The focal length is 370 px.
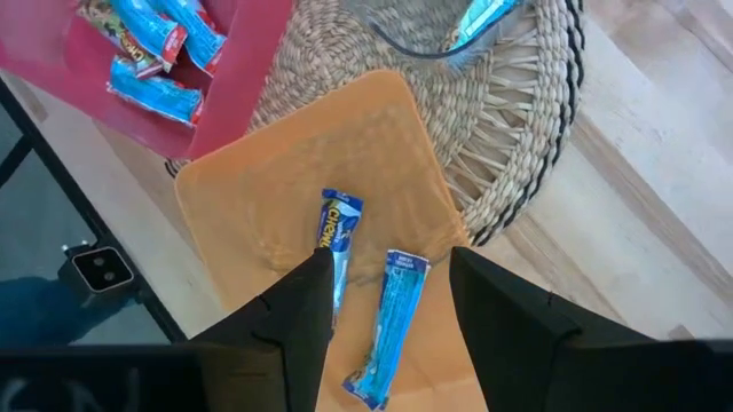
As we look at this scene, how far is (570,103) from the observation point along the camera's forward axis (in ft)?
0.873

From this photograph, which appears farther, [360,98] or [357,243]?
[357,243]

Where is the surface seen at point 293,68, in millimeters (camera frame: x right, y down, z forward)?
(-60, -115, 315)

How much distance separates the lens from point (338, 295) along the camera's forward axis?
12.42 inches

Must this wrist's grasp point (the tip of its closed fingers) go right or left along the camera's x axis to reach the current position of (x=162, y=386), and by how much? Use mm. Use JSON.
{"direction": "left", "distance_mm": 29}

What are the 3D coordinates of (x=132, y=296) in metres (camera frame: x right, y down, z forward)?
(-0.234, 0.094, 0.373)

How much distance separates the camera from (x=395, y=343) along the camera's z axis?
0.966 feet

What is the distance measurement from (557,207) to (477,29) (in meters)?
0.141

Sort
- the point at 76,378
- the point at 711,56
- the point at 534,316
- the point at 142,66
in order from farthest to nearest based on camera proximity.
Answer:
the point at 142,66 → the point at 711,56 → the point at 534,316 → the point at 76,378

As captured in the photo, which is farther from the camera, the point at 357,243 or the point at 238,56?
the point at 357,243

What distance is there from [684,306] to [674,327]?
0.017m

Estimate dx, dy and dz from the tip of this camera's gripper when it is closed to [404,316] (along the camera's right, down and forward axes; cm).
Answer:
(2.1, 6.9, 18.0)

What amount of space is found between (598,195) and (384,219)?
16.0 centimetres

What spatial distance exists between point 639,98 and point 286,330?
0.298m

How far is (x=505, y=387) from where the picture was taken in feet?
0.248

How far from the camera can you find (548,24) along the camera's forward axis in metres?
0.264

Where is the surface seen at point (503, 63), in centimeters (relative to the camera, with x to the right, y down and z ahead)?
(10.3, -10.4, 27.5)

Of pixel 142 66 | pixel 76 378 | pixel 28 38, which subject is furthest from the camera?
pixel 28 38

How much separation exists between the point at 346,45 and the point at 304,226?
155 mm

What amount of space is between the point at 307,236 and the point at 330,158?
0.071 metres

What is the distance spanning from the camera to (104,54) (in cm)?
36.2

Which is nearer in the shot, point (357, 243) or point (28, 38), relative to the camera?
point (357, 243)

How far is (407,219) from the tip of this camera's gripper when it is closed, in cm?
19.5

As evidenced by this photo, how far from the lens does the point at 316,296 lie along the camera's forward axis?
0.259 feet

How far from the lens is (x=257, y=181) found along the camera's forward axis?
0.333m

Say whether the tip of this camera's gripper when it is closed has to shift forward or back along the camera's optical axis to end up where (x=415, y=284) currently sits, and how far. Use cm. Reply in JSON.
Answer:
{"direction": "forward", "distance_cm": 17.7}

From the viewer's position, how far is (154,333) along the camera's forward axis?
0.383 meters
